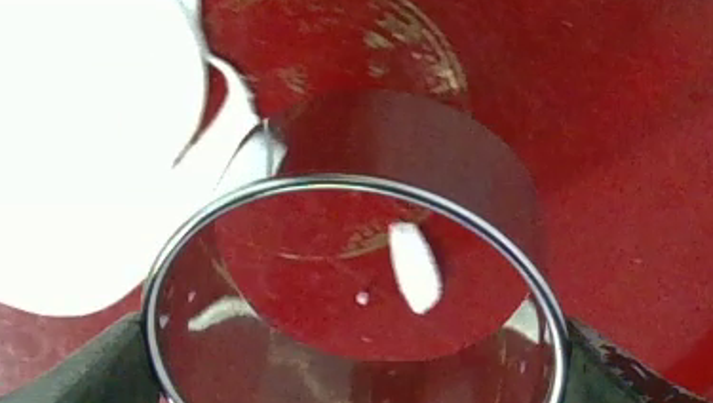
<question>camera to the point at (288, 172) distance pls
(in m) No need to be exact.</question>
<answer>0.12</answer>
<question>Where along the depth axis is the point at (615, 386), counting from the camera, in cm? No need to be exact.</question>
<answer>11</answer>
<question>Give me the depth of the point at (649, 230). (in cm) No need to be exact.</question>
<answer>21</answer>
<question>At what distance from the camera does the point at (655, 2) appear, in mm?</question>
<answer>183</answer>
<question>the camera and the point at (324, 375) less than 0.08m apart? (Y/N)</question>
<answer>N</answer>
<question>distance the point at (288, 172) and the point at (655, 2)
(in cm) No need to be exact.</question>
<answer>11</answer>
